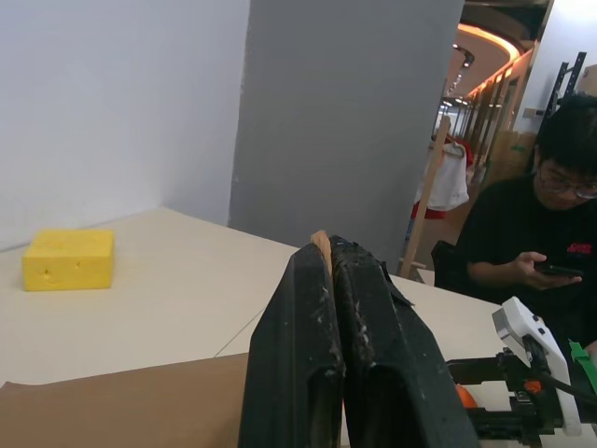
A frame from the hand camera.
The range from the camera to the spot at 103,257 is 19.0 inches.
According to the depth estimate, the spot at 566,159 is 32.7 inches from the camera.
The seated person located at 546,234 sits 35.1 inches from the camera.
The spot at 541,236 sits 35.1 inches from the camera.
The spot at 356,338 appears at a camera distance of 2.4 inches.
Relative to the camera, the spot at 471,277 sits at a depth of 36.3 inches.
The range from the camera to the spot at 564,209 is 34.8 inches.
